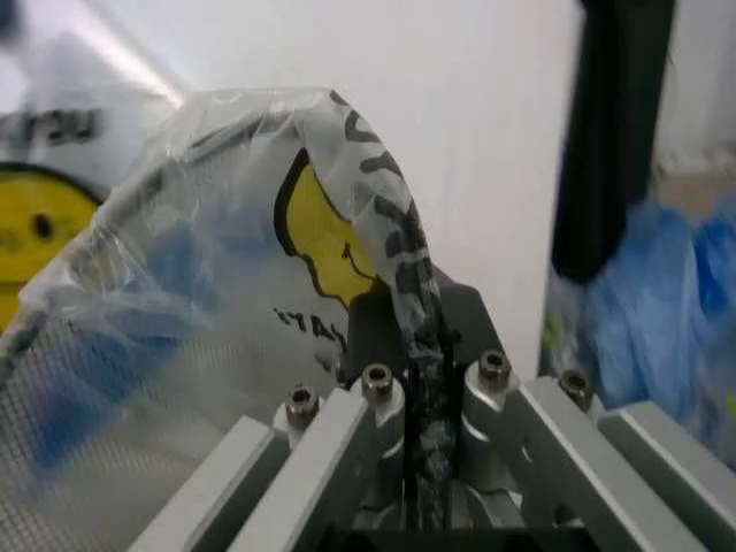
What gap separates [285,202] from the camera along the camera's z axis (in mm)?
126

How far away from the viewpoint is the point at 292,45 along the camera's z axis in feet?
1.045

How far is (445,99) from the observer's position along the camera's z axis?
347 millimetres

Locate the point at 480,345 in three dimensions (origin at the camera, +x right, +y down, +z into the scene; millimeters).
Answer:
(31, 13, 98)

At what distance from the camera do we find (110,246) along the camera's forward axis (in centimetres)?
15.9

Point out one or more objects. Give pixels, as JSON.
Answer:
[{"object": "film", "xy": [419, 334]}]

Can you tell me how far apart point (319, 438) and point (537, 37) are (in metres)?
0.359

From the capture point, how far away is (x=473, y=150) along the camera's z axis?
363mm

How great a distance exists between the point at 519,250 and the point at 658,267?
34.1cm

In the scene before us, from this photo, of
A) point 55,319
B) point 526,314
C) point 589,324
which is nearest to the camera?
point 55,319

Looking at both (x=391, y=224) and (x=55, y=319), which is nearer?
(x=391, y=224)

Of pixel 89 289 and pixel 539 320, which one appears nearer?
pixel 89 289

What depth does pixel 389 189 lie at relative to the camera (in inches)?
4.05

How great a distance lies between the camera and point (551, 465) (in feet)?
0.236

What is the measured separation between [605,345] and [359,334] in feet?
2.019

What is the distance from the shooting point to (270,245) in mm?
137

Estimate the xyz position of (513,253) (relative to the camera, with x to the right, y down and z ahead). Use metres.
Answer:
(0.161, -0.020, 0.401)

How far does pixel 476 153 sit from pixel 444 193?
0.138 feet
